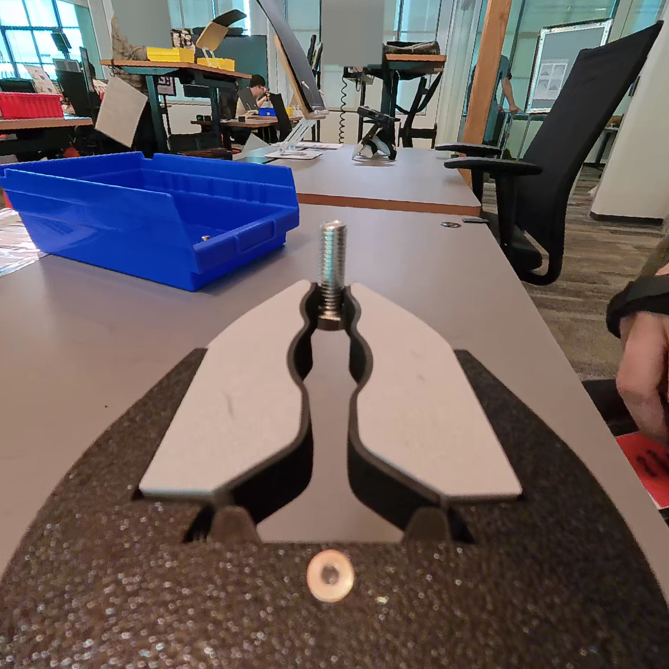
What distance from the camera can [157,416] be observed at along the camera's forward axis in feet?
0.253

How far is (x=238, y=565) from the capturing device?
0.168 ft

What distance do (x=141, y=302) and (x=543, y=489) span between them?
1.275 ft

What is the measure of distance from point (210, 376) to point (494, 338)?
306mm

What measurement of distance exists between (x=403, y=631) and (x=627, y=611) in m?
0.031

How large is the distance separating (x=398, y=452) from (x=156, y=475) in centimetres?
4.3

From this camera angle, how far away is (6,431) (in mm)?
228

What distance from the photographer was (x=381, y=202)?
747 millimetres

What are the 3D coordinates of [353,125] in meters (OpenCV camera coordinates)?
(0.228, -2.477, 4.343)

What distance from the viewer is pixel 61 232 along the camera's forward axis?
437 mm

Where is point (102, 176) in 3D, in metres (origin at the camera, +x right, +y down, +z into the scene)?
(-0.338, -0.231, 0.538)

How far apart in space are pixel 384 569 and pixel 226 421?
0.040m

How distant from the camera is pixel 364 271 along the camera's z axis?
45.9 centimetres

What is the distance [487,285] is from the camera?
434mm

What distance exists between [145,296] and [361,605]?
1.295 feet

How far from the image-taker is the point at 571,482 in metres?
0.066

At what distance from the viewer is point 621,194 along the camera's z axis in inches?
135.17

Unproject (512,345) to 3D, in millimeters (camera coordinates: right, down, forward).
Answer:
(155, 9, 328)
